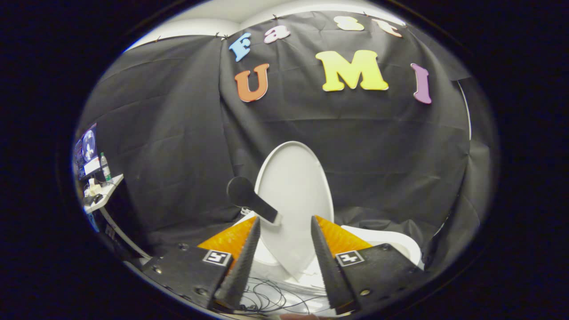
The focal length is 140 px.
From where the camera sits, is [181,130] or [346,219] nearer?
[181,130]

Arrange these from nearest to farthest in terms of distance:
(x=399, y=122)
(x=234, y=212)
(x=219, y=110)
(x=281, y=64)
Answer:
(x=399, y=122)
(x=281, y=64)
(x=219, y=110)
(x=234, y=212)

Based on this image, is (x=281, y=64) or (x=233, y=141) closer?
(x=281, y=64)

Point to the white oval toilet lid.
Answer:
(295, 186)

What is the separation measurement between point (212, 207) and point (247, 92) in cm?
114.9

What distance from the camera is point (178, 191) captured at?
2.756 feet

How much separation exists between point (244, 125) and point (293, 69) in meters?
0.591

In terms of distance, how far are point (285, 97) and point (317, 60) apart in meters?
0.364

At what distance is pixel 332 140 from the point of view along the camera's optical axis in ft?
2.694

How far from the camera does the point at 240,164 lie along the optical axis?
1.208m

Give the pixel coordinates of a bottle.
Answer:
(105, 166)

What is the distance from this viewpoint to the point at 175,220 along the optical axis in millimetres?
803

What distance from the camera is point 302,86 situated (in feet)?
2.489

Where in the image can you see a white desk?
(104, 193)

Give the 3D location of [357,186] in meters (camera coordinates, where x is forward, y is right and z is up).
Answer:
(0.860, 0.454, -0.183)

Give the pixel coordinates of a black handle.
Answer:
(248, 198)

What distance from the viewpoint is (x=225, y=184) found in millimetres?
1182

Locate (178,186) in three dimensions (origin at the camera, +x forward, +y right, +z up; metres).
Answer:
(0.836, -0.846, -0.216)

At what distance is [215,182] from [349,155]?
1066 millimetres

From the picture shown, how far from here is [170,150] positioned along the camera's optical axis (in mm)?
748

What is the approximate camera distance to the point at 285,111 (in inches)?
34.76
